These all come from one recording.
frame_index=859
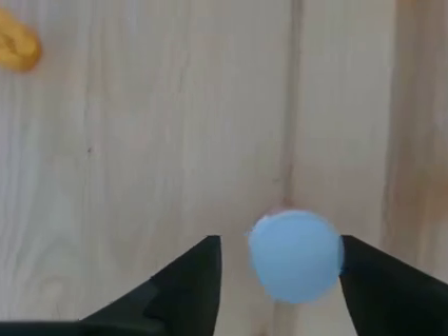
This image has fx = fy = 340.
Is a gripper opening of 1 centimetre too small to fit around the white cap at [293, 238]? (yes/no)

yes

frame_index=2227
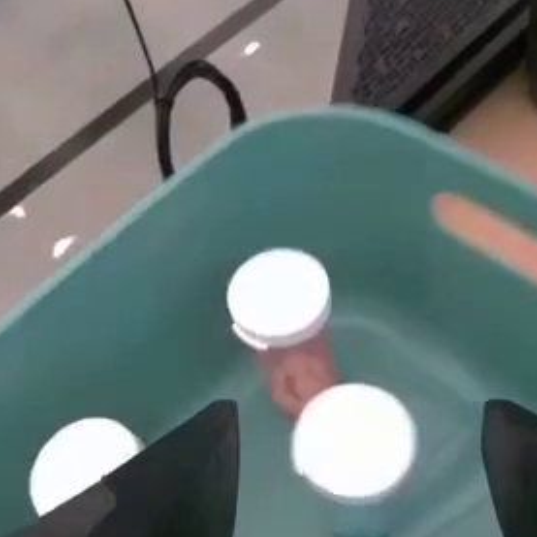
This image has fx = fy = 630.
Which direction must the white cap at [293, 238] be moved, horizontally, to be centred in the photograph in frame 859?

left

